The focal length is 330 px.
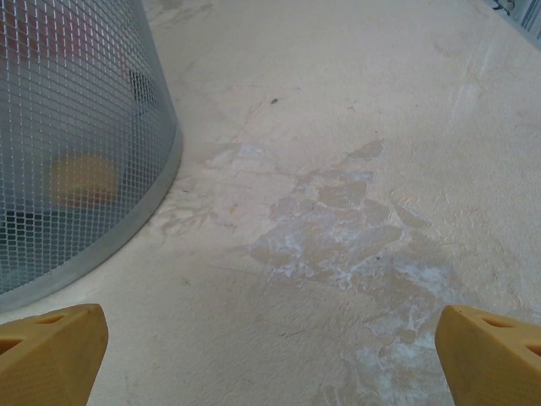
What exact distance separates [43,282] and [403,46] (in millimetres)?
320

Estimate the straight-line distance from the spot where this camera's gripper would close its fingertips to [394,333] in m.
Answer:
0.08

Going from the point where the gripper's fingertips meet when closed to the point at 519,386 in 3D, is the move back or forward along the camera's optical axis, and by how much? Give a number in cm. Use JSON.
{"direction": "back", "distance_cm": 3.0}

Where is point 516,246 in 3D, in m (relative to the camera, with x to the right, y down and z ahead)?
(0.126, 0.023, 0.168)

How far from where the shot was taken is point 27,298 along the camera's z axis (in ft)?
0.54

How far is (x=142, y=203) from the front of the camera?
0.641ft

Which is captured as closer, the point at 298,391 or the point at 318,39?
the point at 298,391

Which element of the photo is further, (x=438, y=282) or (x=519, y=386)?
(x=438, y=282)

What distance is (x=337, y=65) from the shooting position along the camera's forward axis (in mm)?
286

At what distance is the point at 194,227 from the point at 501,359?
0.521 feet

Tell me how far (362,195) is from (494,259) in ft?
0.24

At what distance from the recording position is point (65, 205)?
151 mm

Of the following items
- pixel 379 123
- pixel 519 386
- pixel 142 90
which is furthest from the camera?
pixel 379 123

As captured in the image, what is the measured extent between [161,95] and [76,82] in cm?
7.7

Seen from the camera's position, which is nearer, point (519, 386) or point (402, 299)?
point (519, 386)

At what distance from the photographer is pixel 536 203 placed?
0.18 meters

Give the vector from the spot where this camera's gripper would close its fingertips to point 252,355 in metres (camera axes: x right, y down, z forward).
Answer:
(-0.008, 0.036, 0.056)

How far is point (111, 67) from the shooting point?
0.509 ft

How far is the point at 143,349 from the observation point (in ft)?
0.51

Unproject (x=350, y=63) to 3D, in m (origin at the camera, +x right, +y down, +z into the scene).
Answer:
(0.071, -0.119, 0.287)

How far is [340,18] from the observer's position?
339 mm

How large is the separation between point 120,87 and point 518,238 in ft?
0.71

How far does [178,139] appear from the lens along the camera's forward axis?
235 mm

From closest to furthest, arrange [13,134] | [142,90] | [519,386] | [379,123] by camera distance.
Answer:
[519,386] → [13,134] → [142,90] → [379,123]

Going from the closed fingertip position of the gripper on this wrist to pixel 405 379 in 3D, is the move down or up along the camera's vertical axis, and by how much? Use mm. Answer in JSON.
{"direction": "down", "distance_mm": 41}

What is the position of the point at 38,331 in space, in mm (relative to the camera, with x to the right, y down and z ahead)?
(-52, 29, 74)

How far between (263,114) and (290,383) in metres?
0.18
